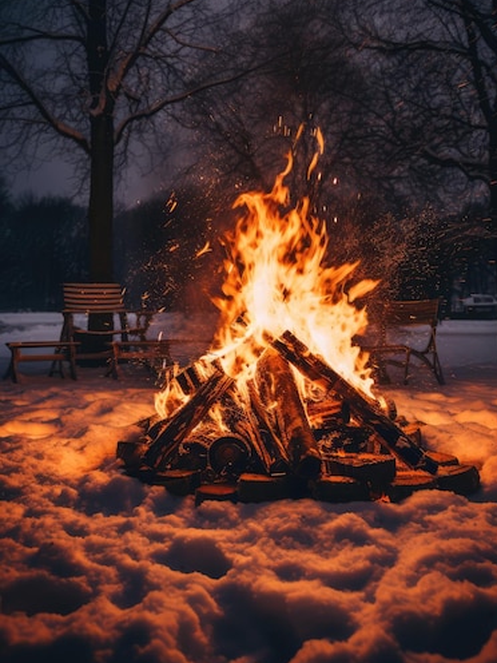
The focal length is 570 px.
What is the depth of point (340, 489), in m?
3.301
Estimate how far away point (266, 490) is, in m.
3.354
